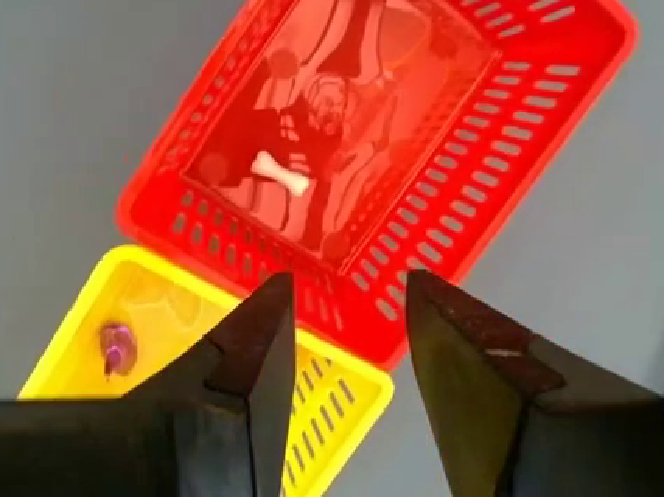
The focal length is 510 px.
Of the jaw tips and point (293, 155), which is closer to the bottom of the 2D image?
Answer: the jaw tips
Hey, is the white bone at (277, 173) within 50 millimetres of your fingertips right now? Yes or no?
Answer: no
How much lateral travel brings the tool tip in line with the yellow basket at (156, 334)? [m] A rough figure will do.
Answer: 0.07 metres left
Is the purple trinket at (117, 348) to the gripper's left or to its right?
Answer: left
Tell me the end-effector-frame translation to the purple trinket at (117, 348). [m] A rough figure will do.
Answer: 0.09 metres left, 0.07 metres down and 0.09 metres forward
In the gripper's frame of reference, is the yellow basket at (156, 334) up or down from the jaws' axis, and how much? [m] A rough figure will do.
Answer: 0.07 metres down
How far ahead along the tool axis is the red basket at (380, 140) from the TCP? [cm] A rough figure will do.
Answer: 12 centimetres
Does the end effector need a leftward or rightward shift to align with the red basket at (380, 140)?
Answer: right
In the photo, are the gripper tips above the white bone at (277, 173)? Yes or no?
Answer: no
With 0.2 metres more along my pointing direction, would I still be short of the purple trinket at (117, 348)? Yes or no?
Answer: no
